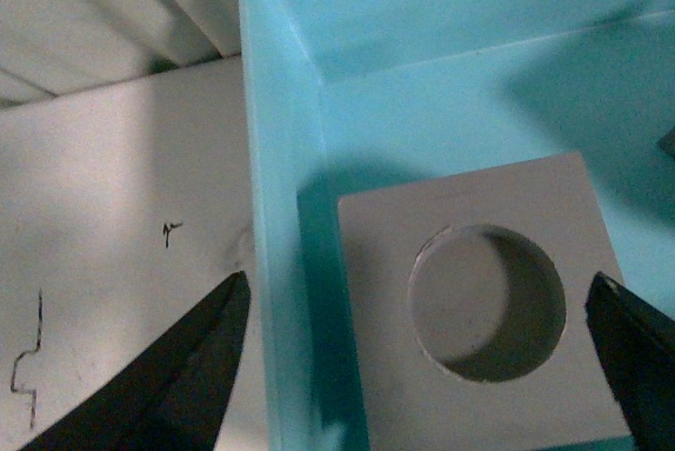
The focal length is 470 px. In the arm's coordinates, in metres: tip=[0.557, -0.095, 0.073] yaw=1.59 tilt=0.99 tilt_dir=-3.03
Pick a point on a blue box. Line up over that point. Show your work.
Blue box: at (278, 159)
Spot straight below the gripper: (412, 324)
Offset right in the image ≈ -0.050 m
Offset up in the image ≈ 0.060 m
Image right, in the arm's axes = (cos(yaw), sin(yaw)) = (cos(1.59), sin(1.59)) = (-0.019, 1.000)
Image up, in the arm's axes = (-sin(yaw), cos(yaw)) = (-1.000, -0.019)
Move = offset right × image right + offset up × image up = -0.050 × (-0.019, 1.000) + 0.060 × (-1.000, -0.019) = (-0.059, -0.051) m
Goal = tip + move = (0.557, -0.095) + (-0.059, -0.051) = (0.498, -0.146) m
Distance to move = √((-0.059)² + (-0.051)²) = 0.078 m
Lined up to begin with (within 0.02 m)? 0.078 ≥ 0.02, so no
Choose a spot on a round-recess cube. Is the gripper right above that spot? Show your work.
Round-recess cube: at (485, 305)
Spot straight below the gripper: (412, 324)
Offset right in the image ≈ 0.025 m
Offset up in the image ≈ 0.007 m
Image right, in the arm's axes = (cos(yaw), sin(yaw)) = (cos(1.59), sin(1.59)) = (-0.019, 1.000)
Image up, in the arm's axes = (-sin(yaw), cos(yaw)) = (-1.000, -0.019)
Move = offset right × image right + offset up × image up = 0.025 × (-0.019, 1.000) + 0.007 × (-1.000, -0.019) = (-0.007, 0.025) m
Goal = tip + move = (0.557, -0.095) + (-0.007, 0.025) = (0.550, -0.070) m
Distance to move = √((-0.007)² + 0.025²) = 0.026 m
Lined up (within 0.02 m)? 0.026 ≥ 0.02, so no
